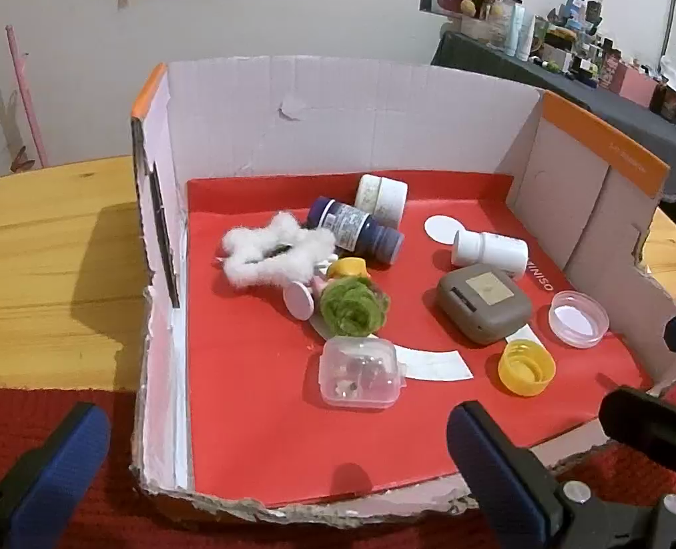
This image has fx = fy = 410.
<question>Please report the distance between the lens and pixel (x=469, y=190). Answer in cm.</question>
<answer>31.4 cm</answer>
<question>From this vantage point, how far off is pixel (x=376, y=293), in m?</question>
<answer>0.198 m</answer>
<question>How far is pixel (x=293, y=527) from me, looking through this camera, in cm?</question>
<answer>13.3 cm</answer>
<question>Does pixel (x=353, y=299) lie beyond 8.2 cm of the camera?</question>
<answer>yes</answer>
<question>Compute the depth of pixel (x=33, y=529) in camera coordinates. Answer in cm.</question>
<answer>5.1 cm</answer>
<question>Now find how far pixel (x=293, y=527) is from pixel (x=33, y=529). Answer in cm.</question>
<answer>10.3 cm</answer>
